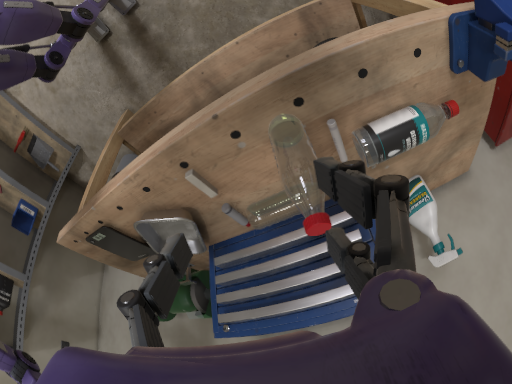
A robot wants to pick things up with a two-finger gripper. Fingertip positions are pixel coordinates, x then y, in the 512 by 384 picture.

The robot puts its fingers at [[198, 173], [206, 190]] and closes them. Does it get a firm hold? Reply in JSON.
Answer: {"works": false, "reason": "too_narrow"}

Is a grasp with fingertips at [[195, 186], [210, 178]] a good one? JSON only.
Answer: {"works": true}

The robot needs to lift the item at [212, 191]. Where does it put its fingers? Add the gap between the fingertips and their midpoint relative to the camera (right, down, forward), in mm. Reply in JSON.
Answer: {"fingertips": [[192, 187], [213, 176]], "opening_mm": 56, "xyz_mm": [-111, -20, 452]}

